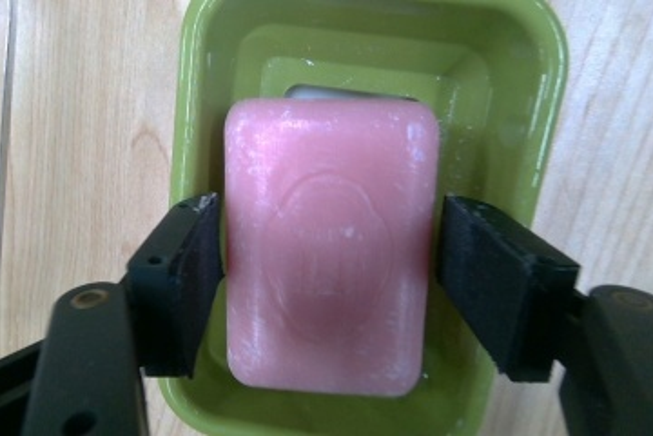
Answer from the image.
In real life, the pink soap bar is about 6.3 centimeters long.
A gripper closing on the pink soap bar needs an opening of about 4.3 centimeters.
Between the green soap dish and the pink soap bar, the one closer to the camera is the pink soap bar.
